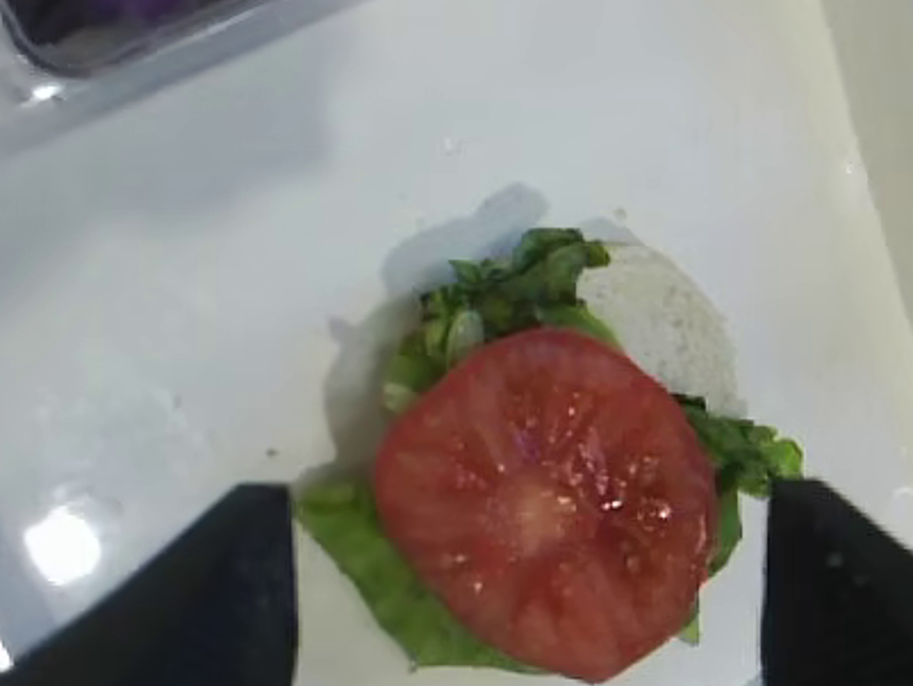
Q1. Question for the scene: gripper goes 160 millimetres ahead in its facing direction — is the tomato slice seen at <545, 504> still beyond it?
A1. nope

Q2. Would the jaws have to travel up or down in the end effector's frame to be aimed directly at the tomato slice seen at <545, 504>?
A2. down

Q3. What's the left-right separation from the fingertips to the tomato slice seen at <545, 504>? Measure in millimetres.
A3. 4 millimetres to the right

